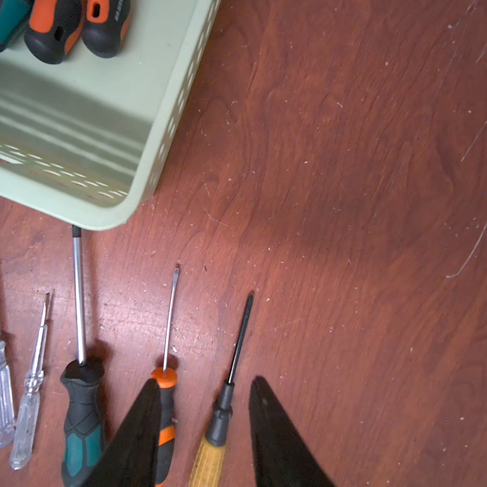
Looking at the teal screwdriver at x=84, y=442 and the orange-and-black screwdriver at x=106, y=26, the one closer to the robot's fingers is the teal screwdriver.
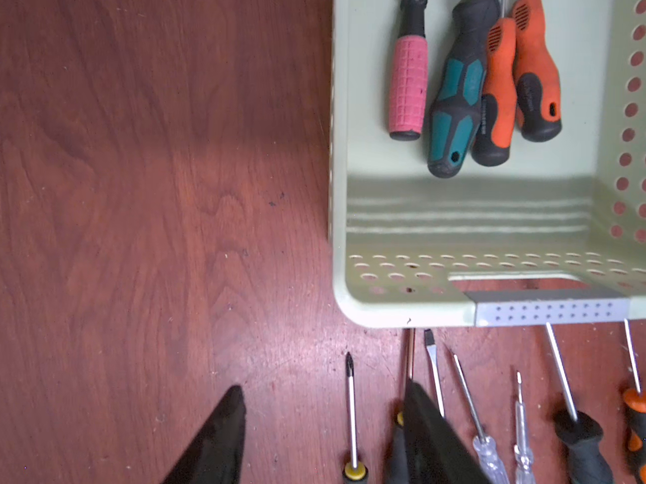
Looking at the orange-and-black screwdriver at x=536, y=71 and the teal screwdriver at x=456, y=109, the one closer to the robot's fingers is the teal screwdriver.
